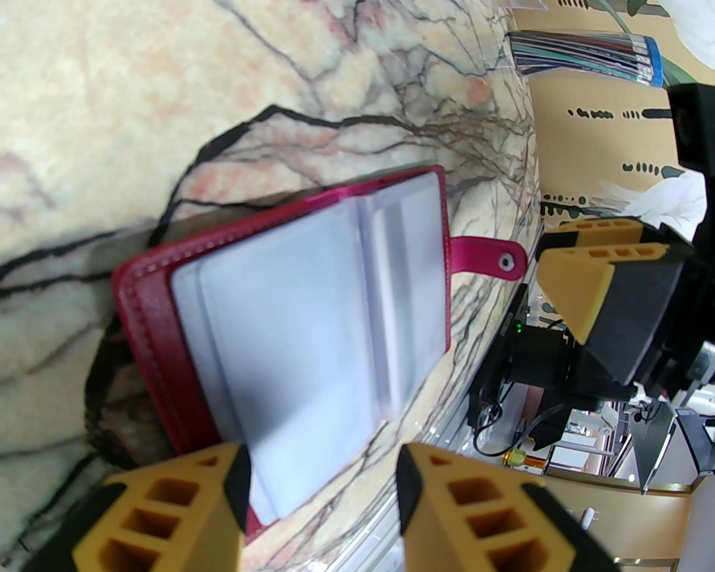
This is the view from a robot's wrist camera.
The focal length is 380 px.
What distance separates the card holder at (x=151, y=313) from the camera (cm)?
7.1 centimeters
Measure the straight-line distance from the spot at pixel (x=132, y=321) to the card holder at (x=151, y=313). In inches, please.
0.2 inches
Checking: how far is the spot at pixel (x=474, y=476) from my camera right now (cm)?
6.7 centimeters
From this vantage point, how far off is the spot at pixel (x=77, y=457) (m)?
0.062 meters
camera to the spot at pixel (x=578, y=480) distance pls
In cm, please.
218.7 centimeters
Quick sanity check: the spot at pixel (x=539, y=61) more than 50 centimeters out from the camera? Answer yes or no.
no
